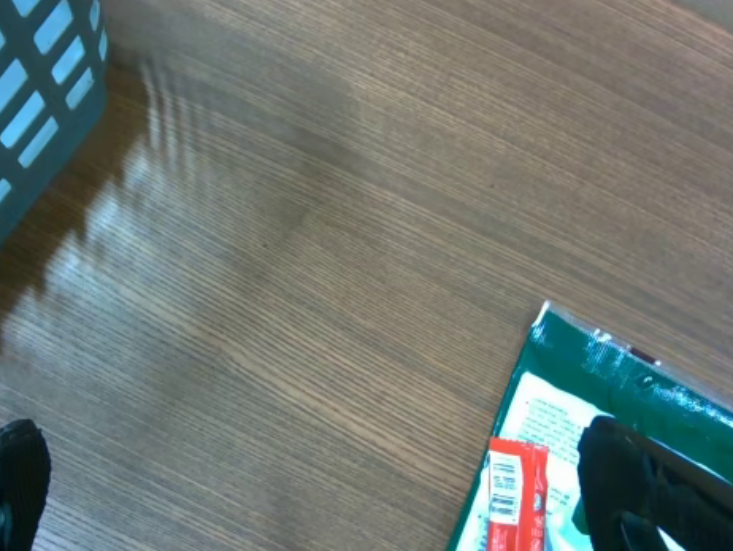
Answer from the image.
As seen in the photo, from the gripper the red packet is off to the right.
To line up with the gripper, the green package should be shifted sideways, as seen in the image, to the left.
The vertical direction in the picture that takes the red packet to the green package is up.
